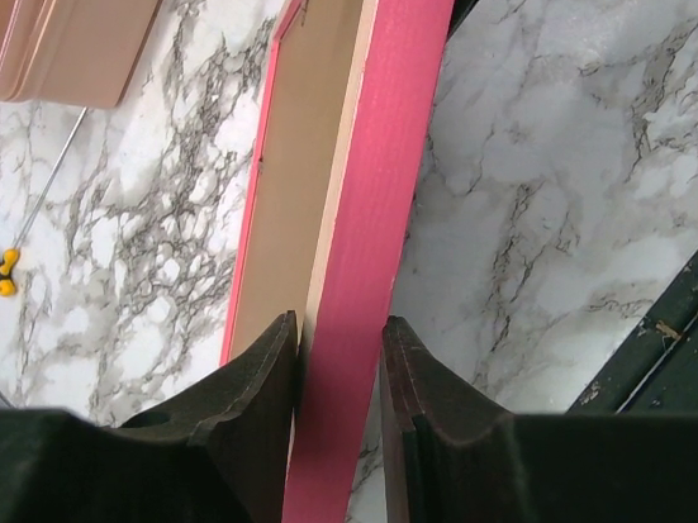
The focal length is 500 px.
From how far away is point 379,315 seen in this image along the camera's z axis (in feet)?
0.427

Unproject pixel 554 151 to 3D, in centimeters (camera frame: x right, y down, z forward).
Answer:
(14.5, -7.8, 34.4)

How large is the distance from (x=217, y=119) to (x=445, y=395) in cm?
43.4

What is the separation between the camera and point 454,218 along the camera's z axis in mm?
377

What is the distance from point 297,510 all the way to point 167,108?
1.462 feet

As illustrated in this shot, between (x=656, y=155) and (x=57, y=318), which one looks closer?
(x=656, y=155)

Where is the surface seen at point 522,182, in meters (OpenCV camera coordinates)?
(0.125, -0.057, 0.354)

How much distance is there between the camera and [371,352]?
13.2 cm

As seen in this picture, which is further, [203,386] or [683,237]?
[683,237]

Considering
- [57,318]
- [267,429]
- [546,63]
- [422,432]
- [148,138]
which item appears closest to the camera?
[422,432]

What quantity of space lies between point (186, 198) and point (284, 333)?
39.8cm

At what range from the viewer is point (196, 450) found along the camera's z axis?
0.054 metres

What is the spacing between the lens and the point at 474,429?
2.63 inches

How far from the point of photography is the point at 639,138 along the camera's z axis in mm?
321

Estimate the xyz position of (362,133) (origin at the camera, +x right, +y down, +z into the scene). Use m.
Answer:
(0.003, -0.032, 0.123)

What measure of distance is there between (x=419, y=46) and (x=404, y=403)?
3.40 inches

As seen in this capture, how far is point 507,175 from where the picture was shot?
358 millimetres

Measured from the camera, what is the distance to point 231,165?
46.2cm

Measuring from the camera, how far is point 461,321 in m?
0.378

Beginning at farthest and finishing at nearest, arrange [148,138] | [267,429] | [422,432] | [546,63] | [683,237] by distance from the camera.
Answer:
[148,138], [546,63], [683,237], [267,429], [422,432]

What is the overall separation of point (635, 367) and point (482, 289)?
0.116 meters

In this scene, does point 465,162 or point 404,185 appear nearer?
point 404,185

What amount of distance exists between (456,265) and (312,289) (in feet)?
0.850
